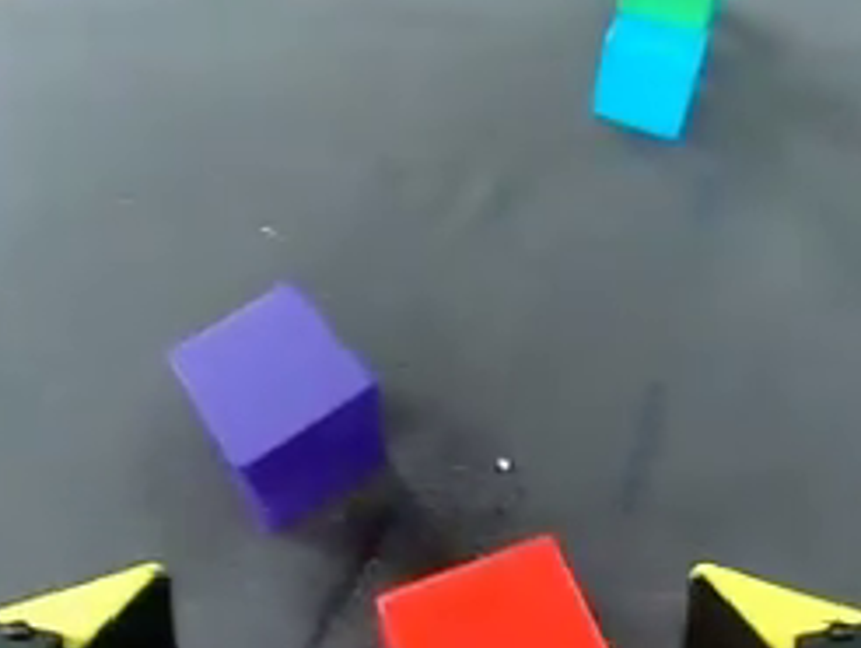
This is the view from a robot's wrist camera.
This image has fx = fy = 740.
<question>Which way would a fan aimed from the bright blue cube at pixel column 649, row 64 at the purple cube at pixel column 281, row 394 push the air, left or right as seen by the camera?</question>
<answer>Left</answer>
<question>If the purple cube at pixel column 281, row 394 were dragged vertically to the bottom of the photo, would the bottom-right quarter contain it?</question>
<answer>No</answer>
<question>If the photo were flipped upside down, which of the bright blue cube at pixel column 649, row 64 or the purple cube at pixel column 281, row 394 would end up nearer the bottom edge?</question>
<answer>The bright blue cube</answer>
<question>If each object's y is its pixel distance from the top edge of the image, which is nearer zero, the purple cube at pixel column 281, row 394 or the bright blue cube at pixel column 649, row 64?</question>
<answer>The bright blue cube</answer>
